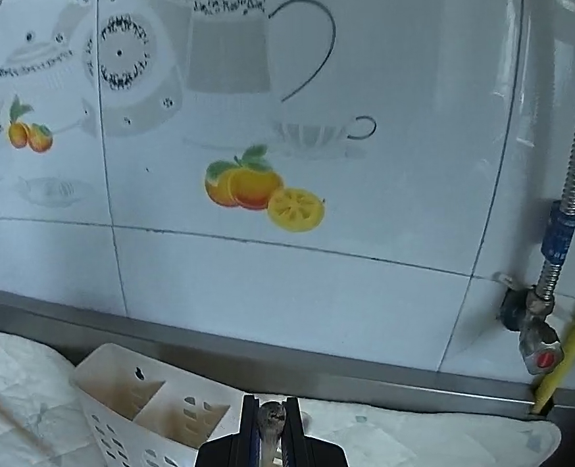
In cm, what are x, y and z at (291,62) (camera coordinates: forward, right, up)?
(28.1, 0.4, 12.7)

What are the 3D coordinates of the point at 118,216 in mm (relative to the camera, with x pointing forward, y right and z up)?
(360, -158, 20)

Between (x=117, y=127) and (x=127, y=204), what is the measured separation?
0.239ft

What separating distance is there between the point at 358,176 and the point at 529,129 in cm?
14.2

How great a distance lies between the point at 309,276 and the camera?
349 millimetres

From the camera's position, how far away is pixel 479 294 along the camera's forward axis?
32.3cm

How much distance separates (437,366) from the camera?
361 millimetres

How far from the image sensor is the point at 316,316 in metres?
0.365

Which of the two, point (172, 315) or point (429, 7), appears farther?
point (172, 315)

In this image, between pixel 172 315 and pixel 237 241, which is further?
pixel 172 315

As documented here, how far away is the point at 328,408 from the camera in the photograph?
0.359 m

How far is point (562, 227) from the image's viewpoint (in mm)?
248

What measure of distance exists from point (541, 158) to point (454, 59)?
0.328 ft

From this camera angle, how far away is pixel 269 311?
37.1 cm

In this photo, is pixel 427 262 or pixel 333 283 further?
pixel 333 283

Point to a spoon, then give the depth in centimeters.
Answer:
[270,419], 10.5 centimeters

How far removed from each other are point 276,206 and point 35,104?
0.255m

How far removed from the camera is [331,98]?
0.941ft
